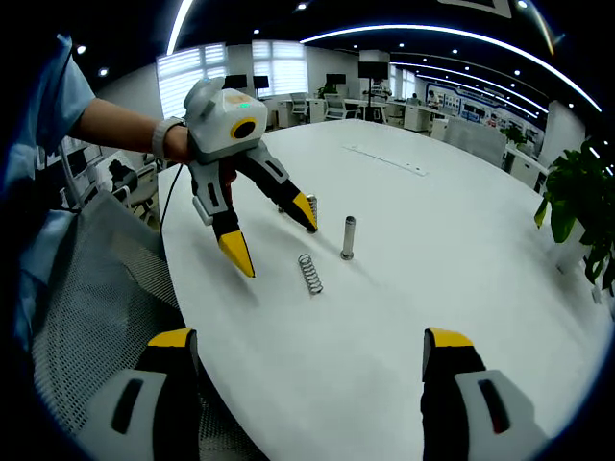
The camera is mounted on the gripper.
Need depth of the spring at x=309, y=272 from the camera.
[a] 0.24 m [b] 0.87 m [c] 0.37 m [d] 0.57 m

a

Need depth of pixel x=429, y=248 from the camera.
[a] 1.21 m [b] 0.57 m [c] 0.27 m [d] 0.12 m

c

Need depth of pixel x=448, y=294 from the camera.
[a] 0.10 m [b] 0.20 m

b

Need depth of pixel x=325, y=301 from the camera.
[a] 0.21 m [b] 0.12 m

a

Need depth of pixel x=282, y=378 from the camera.
[a] 0.09 m [b] 0.15 m

b

